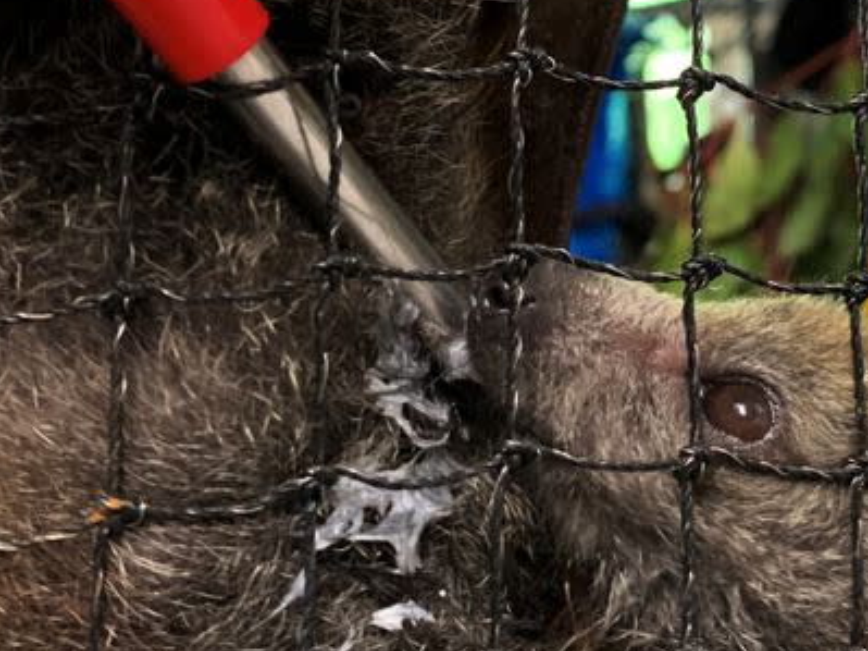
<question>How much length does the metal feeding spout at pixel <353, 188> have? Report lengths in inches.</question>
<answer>1.9 inches</answer>
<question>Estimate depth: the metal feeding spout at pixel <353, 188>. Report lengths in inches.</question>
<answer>11.2 inches</answer>
